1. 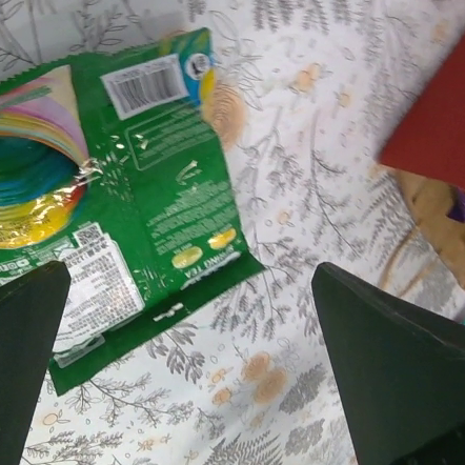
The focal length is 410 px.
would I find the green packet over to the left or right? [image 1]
left
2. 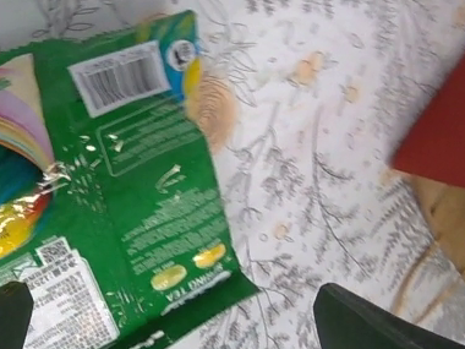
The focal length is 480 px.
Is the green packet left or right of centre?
left
